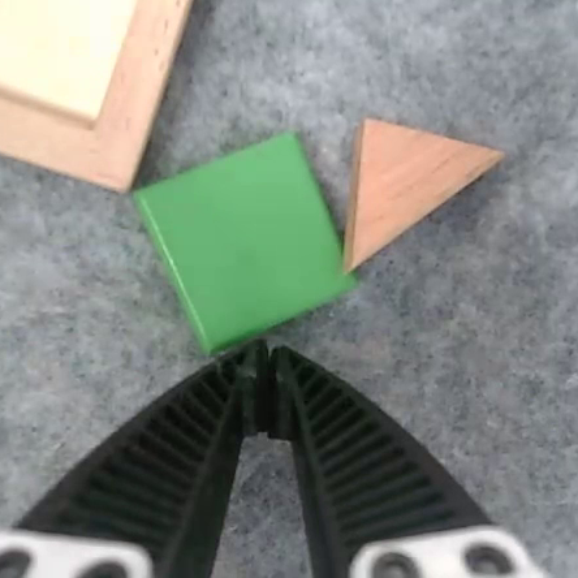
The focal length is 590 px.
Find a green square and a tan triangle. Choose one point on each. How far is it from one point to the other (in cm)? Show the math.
Green square: at (241, 229), depth ≈ 11.9 cm
Tan triangle: at (409, 171), depth ≈ 12.6 cm
Offset across the image ≈ 3.8 cm
Depth offset = 12.6 − 11.9 = 0.7 cm
Distance = √(offset across the image² + depth offset²) = √(3.8² + 0.7²) = 3.9 cm
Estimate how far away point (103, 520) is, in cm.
8.1
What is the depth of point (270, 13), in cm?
12.8
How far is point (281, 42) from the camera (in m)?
0.13
